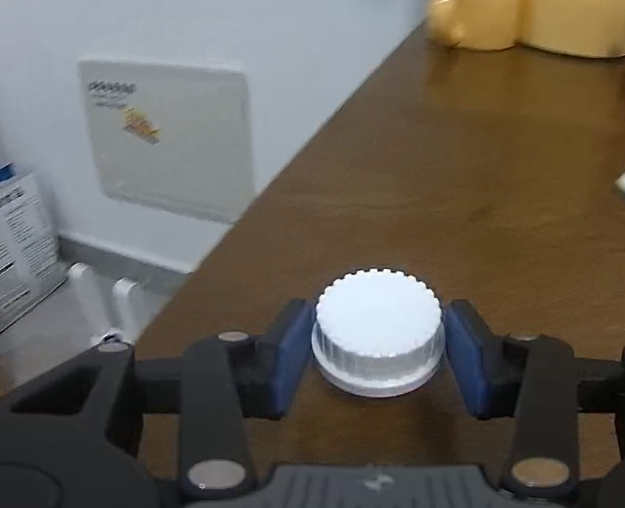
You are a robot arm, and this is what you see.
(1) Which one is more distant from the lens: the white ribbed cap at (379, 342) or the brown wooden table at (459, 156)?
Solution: the brown wooden table
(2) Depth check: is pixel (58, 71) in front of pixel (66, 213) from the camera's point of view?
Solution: yes
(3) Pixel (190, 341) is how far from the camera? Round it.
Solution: 8 in
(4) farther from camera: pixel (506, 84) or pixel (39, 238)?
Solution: pixel (39, 238)
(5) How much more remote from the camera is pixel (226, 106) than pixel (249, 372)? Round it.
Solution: 35 in
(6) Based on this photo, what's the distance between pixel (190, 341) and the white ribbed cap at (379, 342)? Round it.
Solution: 4 in
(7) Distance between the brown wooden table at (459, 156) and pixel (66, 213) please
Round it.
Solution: 51 in
